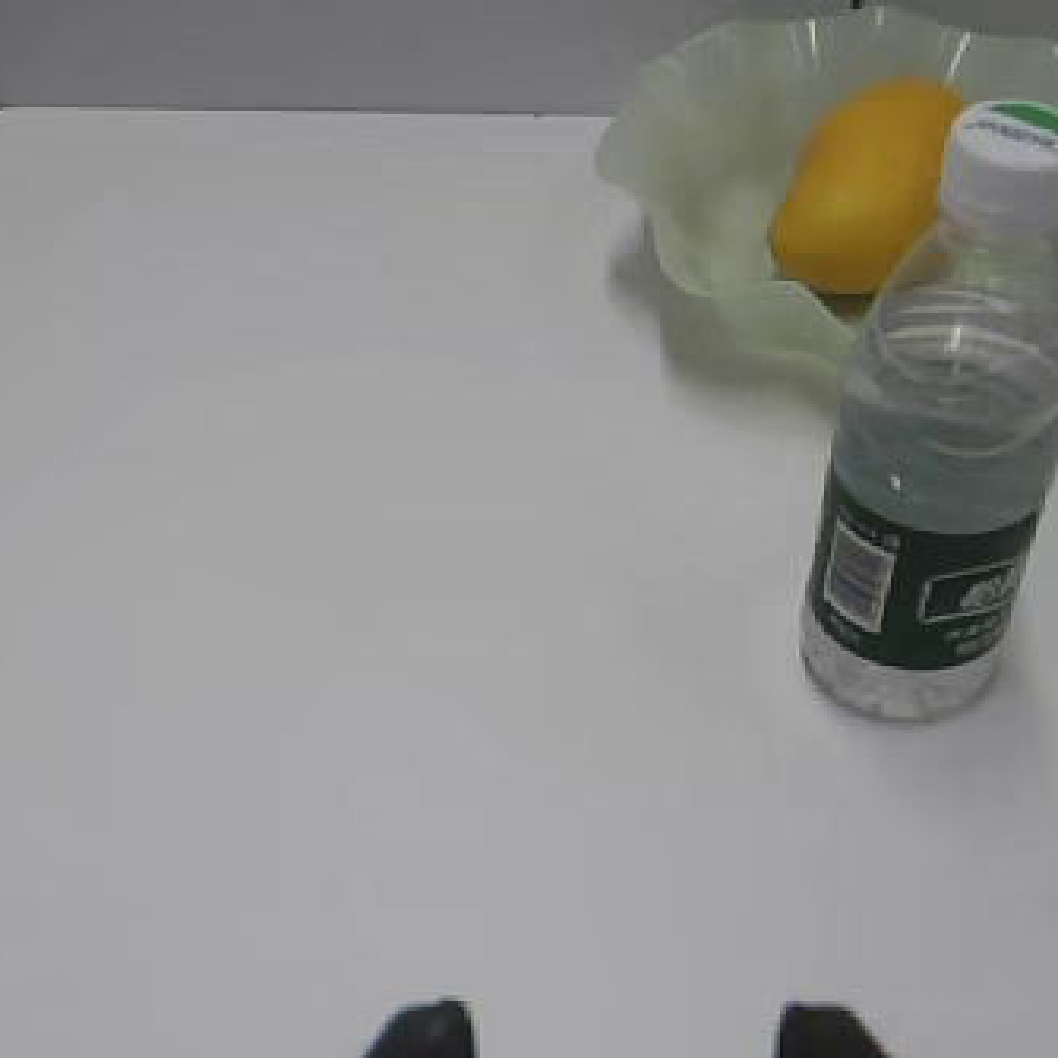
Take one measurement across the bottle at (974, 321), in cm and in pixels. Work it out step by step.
True size ≈ 16.9 cm
Endpoints: (884, 714), (1025, 102)
Apparent size = √((1025 − 884)² + (714 − 102)²) = 628 px
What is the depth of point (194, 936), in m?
0.406
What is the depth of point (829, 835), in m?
0.428
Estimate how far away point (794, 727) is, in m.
0.454
